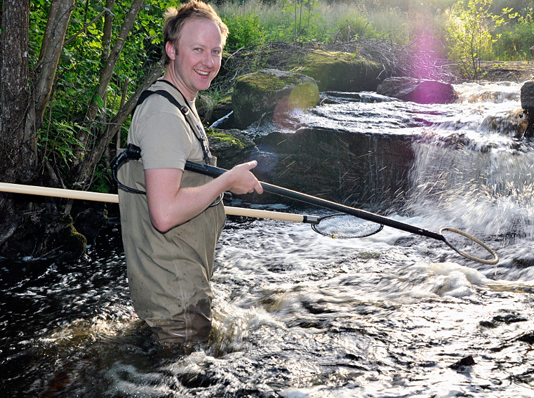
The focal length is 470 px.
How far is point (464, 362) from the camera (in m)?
2.898
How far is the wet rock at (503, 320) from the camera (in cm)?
346.3
